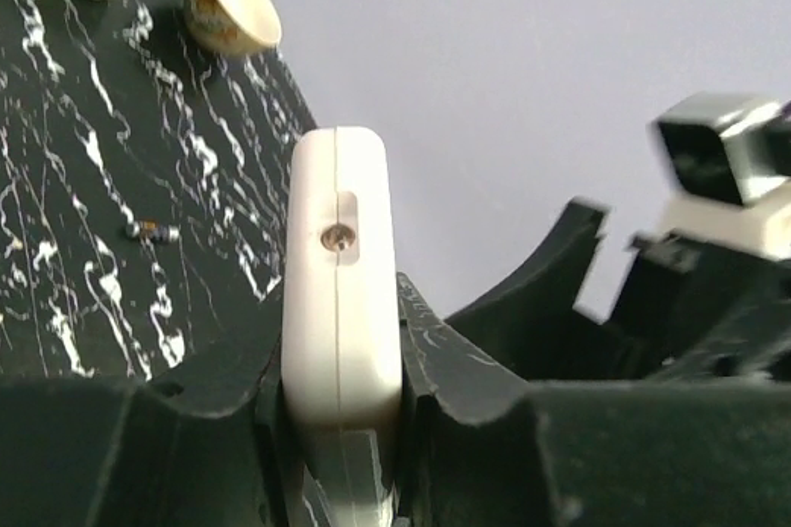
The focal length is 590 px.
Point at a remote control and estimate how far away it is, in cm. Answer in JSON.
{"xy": [340, 272], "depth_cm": 8.9}
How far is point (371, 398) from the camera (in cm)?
8.1
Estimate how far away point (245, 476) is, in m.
0.068
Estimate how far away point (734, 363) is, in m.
0.184
